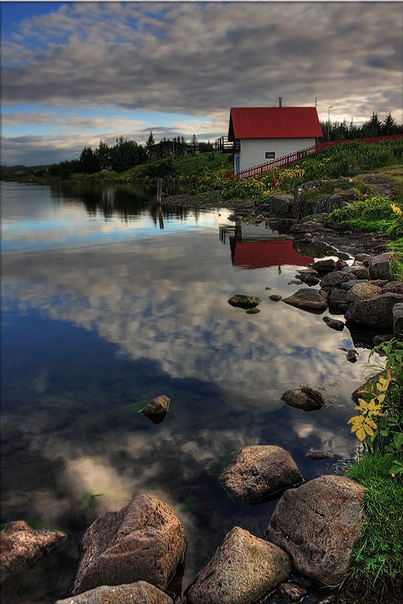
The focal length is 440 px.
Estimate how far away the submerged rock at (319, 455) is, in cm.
556.2
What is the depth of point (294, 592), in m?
3.67
